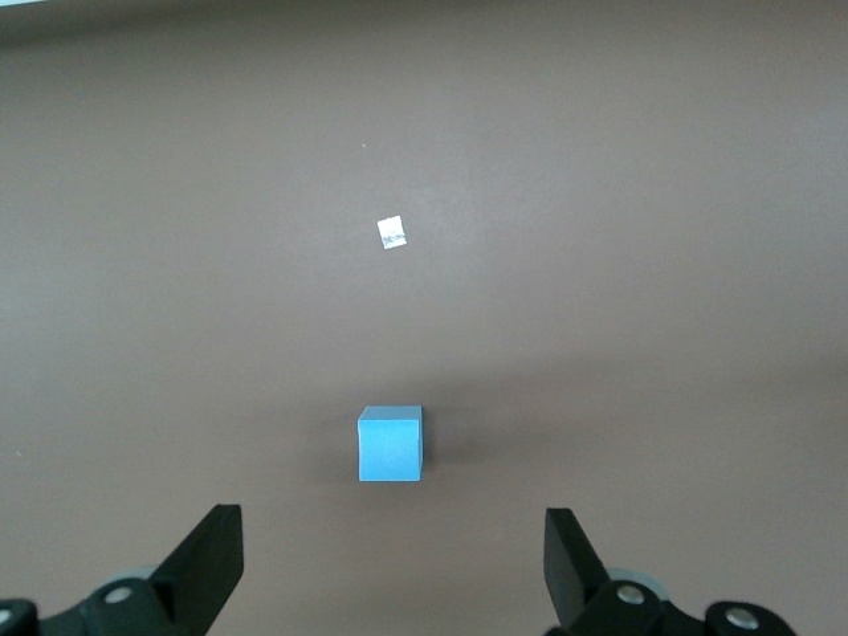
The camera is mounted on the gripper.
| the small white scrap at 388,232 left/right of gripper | left |
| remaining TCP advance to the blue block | 32.6 cm |
